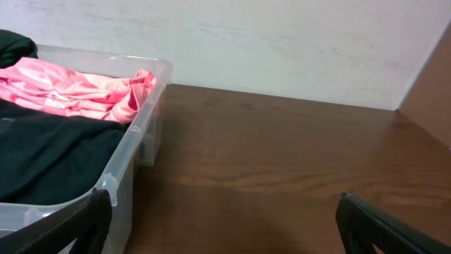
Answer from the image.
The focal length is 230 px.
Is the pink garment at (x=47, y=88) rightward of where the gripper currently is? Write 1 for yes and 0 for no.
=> 0
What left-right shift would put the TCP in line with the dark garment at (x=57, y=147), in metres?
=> 0.127 m to the left.
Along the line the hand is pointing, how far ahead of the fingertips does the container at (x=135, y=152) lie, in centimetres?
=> 8.5 cm.
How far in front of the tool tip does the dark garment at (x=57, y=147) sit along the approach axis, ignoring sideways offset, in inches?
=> 3.1 in.
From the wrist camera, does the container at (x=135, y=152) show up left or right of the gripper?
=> Left.
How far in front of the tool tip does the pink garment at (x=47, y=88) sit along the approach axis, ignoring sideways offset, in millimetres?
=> 174 mm.
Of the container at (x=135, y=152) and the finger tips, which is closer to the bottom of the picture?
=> The finger tips.
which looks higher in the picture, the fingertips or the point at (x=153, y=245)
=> The fingertips.
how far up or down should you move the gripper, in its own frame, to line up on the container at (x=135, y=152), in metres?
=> 0.024 m down.
